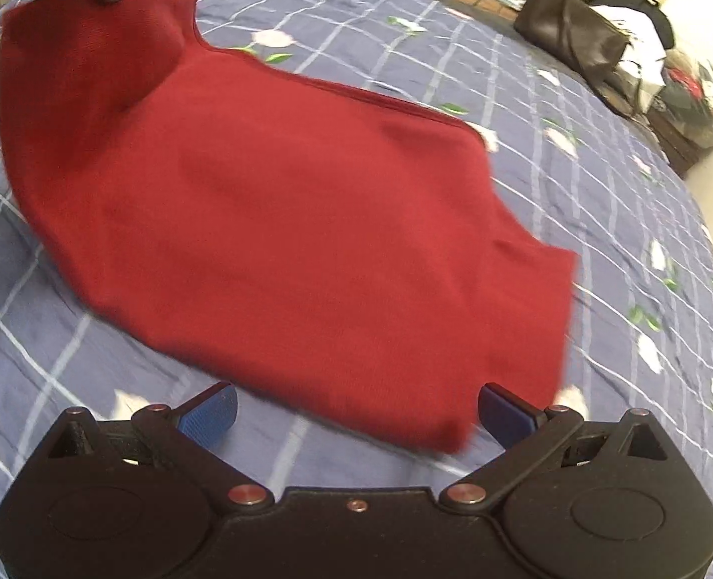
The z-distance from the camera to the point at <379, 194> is 0.235 meters.
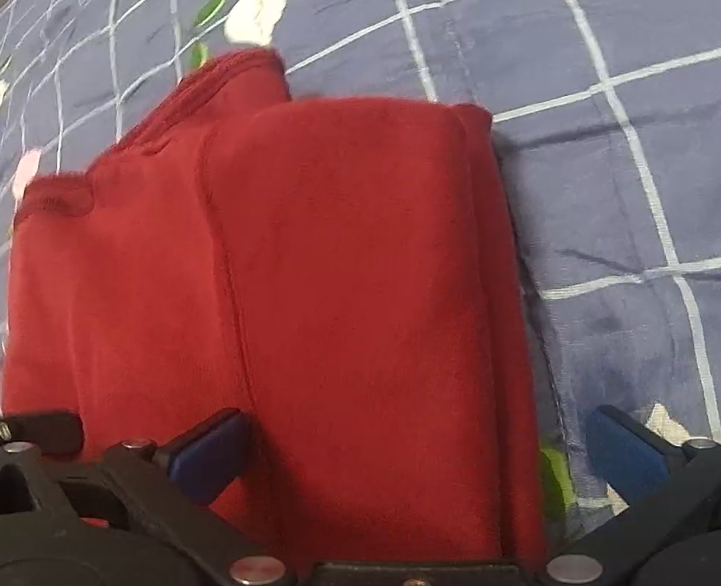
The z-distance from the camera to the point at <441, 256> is 0.125 meters.
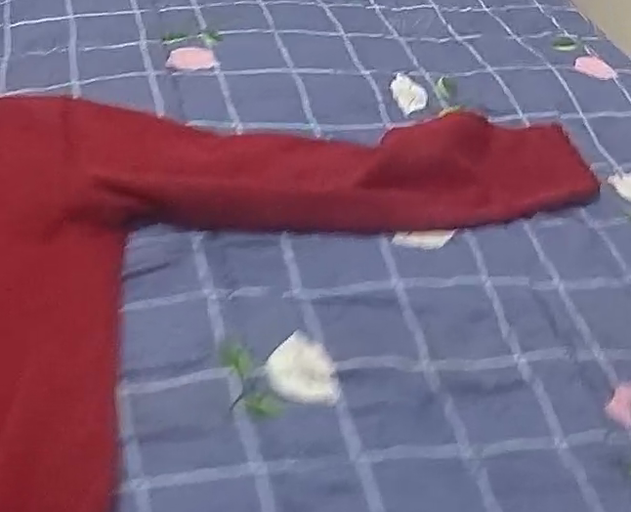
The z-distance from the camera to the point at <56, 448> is 0.391 meters.
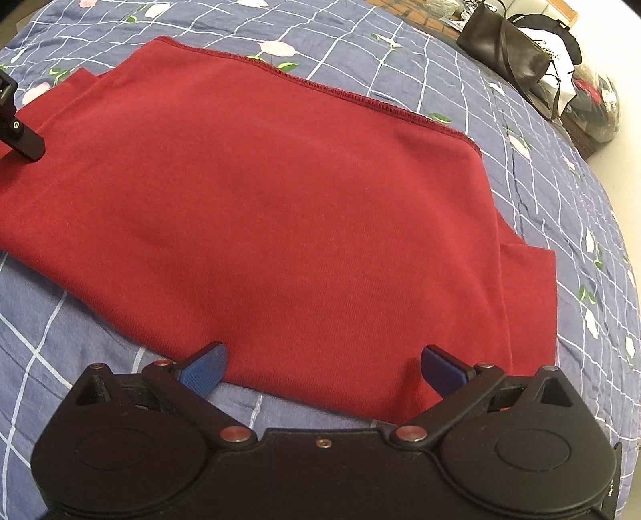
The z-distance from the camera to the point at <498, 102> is 0.429 meters.
